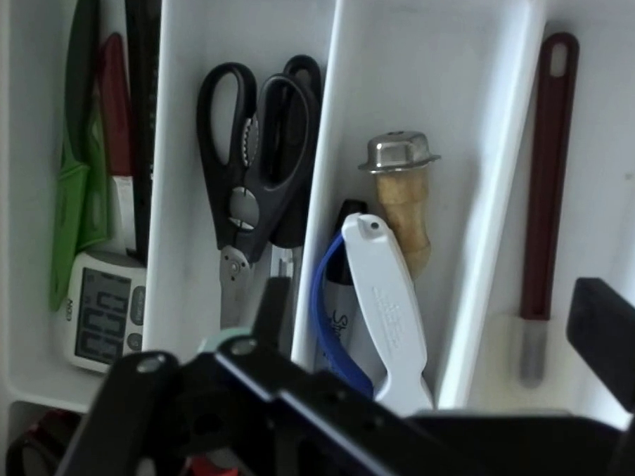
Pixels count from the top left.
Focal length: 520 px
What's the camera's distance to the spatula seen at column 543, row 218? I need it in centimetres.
29.9 cm
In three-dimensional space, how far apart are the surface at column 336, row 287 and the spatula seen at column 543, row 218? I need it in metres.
0.129 m
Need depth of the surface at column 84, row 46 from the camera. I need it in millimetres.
318 mm
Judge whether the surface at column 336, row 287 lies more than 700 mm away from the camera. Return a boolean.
false
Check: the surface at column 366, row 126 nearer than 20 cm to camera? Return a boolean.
false
